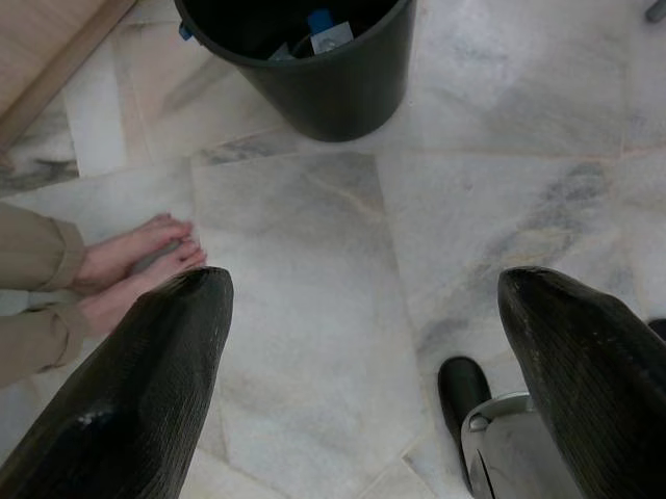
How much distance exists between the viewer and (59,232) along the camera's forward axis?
0.637 metres

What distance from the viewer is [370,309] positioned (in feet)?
2.185

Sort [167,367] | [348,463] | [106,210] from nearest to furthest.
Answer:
1. [167,367]
2. [348,463]
3. [106,210]

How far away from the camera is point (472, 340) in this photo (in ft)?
2.063

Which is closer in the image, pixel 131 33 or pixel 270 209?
pixel 270 209

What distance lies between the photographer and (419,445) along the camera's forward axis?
62.4 cm

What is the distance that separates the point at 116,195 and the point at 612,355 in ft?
2.875

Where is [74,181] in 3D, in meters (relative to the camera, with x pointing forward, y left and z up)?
(0.828, 0.511, 0.132)

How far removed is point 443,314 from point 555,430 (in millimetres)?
581

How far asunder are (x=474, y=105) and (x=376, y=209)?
231 millimetres

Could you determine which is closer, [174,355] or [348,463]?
[174,355]

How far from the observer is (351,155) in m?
0.712

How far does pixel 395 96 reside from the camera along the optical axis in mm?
648

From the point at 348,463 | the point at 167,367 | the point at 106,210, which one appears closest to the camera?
the point at 167,367

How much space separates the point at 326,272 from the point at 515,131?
37.4 centimetres

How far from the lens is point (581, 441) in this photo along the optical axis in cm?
7.0

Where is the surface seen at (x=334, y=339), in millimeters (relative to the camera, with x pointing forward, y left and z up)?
(671, 1, -144)

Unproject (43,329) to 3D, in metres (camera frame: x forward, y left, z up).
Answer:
(0.584, 0.403, -0.111)

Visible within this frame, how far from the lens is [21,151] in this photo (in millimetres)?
864

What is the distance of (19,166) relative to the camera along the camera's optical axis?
0.860 meters

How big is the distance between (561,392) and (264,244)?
66.6cm

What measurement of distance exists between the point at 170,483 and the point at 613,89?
788 millimetres

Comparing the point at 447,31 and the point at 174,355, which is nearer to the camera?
the point at 174,355
